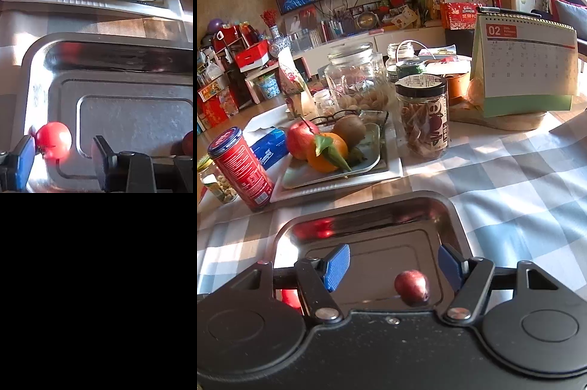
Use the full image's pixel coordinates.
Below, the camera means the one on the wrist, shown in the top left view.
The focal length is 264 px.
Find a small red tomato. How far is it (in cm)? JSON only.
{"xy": [53, 140], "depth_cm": 22.3}
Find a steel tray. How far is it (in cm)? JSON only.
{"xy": [129, 53], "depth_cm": 28.2}
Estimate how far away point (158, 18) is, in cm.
34.5
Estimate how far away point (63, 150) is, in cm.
22.7
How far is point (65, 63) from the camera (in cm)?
28.6
